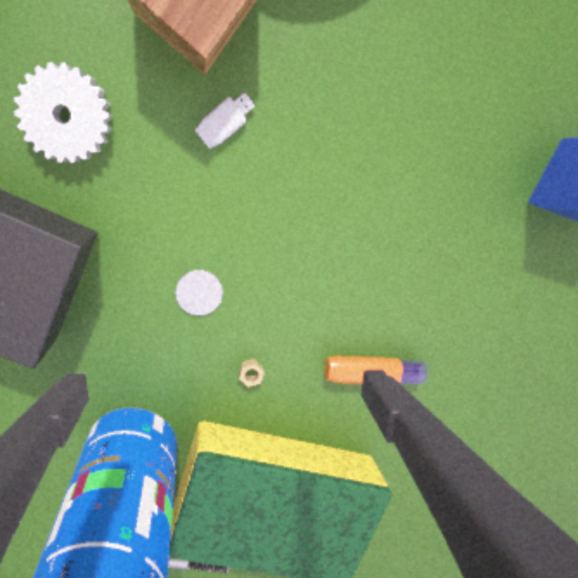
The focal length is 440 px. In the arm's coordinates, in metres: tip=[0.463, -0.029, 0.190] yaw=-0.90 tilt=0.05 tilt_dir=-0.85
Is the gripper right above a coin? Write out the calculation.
Coin: at (199, 293)
Going straight down, the gripper lands at: (213, 275)
Error right in the picture: about -0.007 m
Error up in the picture: about -0.009 m
Picture right, in the arm's axes = (cos(yaw), sin(yaw)) = (cos(-0.90), sin(-0.90)) = (0.622, -0.783)
Picture up, in the arm's axes = (-sin(yaw), cos(yaw)) = (0.783, 0.622)
Move = error right * picture right + error up * picture up = -0.007 * (0.622, -0.783) + (-0.009) * (0.783, 0.622) = (-0.011, 0.000) m
Target = tip + move = (0.463, -0.029) + (-0.011, 0.000) = (0.452, -0.029) m
Distance to move = sqrt((-0.011)^2 + 0.000^2) = 0.011 m
Lined up (within 0.02 m)? 0.011 < 0.02, so yes
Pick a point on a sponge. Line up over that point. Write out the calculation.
Sponge: at (276, 506)
Going straight down, the gripper lands at: (213, 275)
Error right in the picture: about 0.032 m
Error up in the picture: about -0.126 m
Picture right, in the arm's axes = (cos(yaw), sin(yaw)) = (cos(-0.90), sin(-0.90)) = (0.622, -0.783)
Picture up, in the arm's axes = (-sin(yaw), cos(yaw)) = (0.783, 0.622)
Move = error right * picture right + error up * picture up = 0.032 * (0.622, -0.783) + (-0.126) * (0.783, 0.622) = (-0.079, -0.103) m
Target = tip + move = (0.463, -0.029) + (-0.079, -0.103) = (0.384, -0.132) m
Distance to move = sqrt((-0.079)^2 + (-0.103)^2) = 0.130 m
Lined up already (within 0.02 m)? 0.130 >= 0.02, so no
